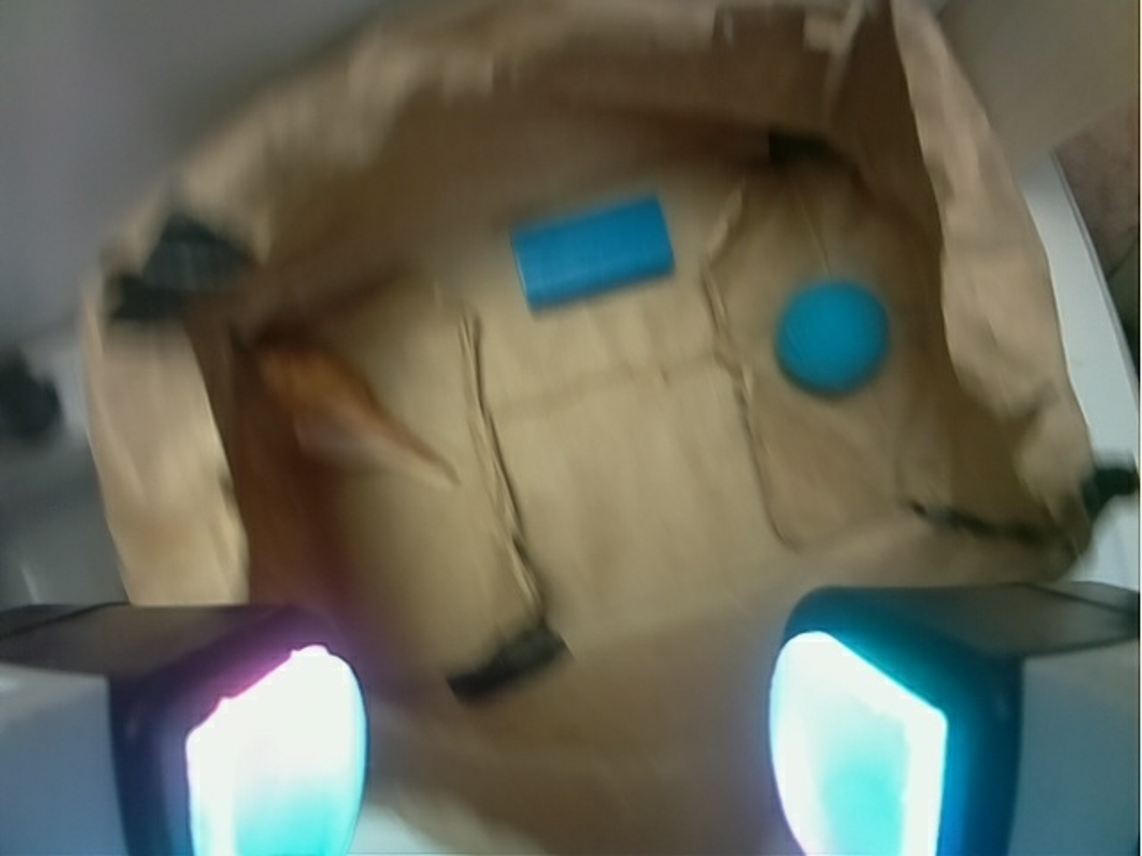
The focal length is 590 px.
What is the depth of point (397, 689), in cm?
23.9
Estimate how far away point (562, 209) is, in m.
0.239
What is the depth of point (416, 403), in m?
0.243
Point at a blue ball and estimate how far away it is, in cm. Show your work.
Location: (834, 325)
Edge pixels: (832, 280), (832, 395)
Size in pixels = 395 − 280 = 115 px
Real size ≈ 4.3 cm
Distance = focal length × real size ÷ size in pixels = 590 × 4.3 ÷ 115 = 22.1 cm
